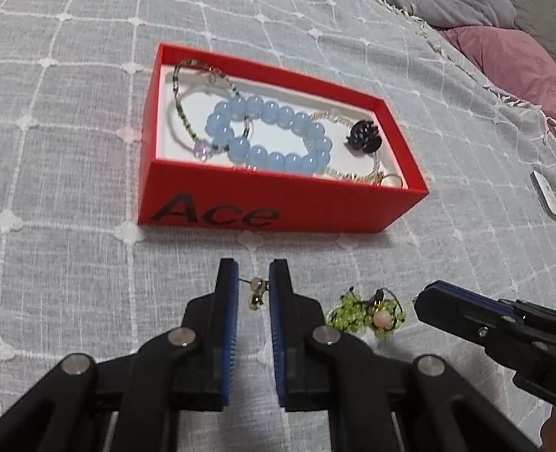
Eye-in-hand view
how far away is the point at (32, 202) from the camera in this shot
About 15.5 cm.
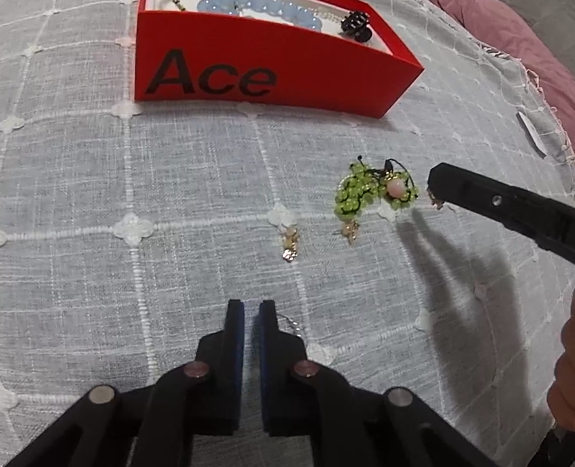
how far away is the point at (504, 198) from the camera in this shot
About 11.3 cm.
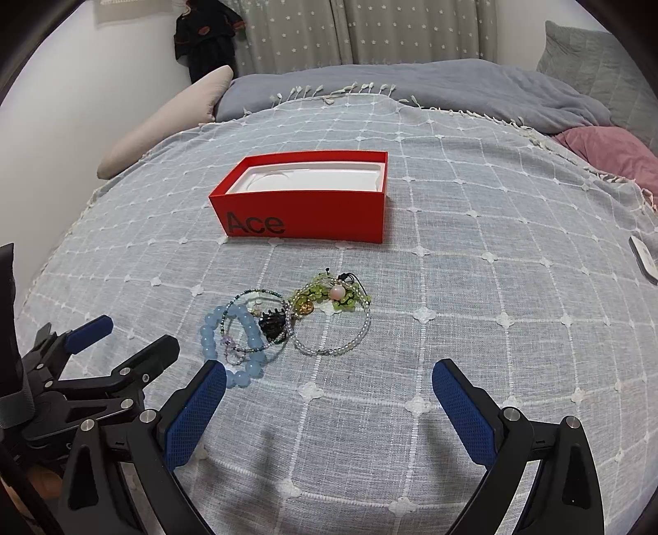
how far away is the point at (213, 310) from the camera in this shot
About 22.0 cm.
